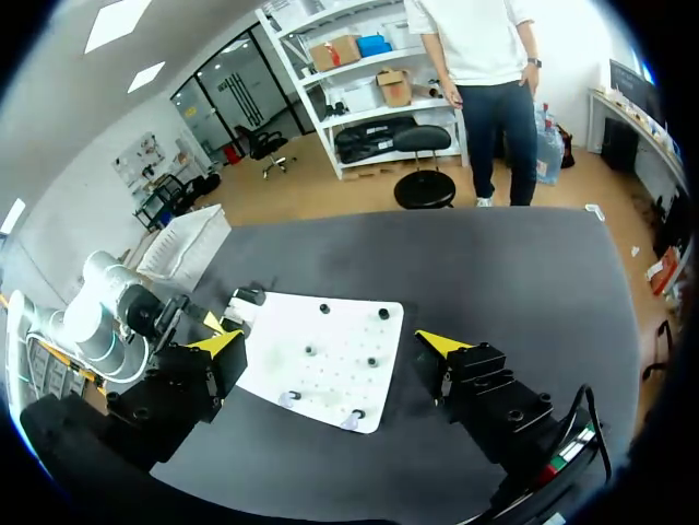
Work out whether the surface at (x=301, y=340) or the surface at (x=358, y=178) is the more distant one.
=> surface at (x=358, y=178)
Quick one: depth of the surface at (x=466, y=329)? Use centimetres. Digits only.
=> 22.1
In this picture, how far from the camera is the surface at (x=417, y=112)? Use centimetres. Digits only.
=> 159.3
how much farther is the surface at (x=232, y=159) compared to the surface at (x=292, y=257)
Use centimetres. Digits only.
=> 363.1
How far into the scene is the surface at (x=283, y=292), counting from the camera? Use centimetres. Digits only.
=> 36.5
